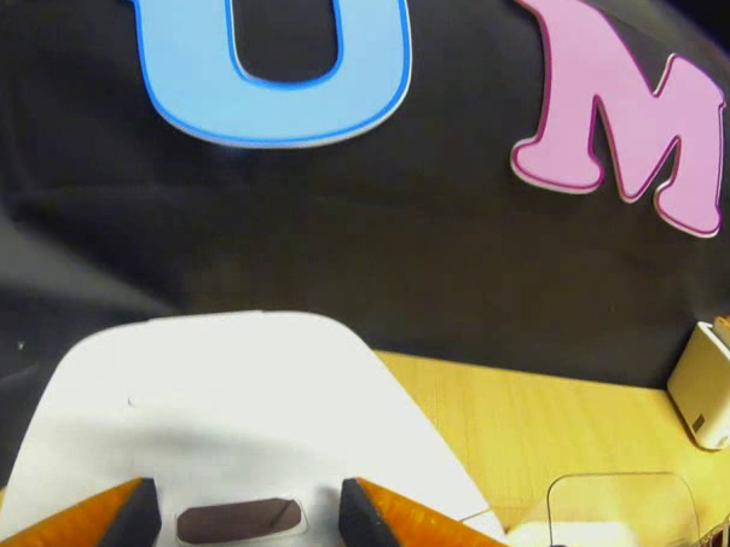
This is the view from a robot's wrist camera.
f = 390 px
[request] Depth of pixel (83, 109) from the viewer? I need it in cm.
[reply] 35.6 cm
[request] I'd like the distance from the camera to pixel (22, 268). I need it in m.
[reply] 0.454 m
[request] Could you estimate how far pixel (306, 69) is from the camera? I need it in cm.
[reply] 34.7 cm
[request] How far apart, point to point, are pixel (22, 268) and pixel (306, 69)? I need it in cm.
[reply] 56.1 cm
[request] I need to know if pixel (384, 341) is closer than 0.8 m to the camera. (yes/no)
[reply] yes
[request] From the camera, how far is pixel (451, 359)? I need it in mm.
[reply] 564 mm
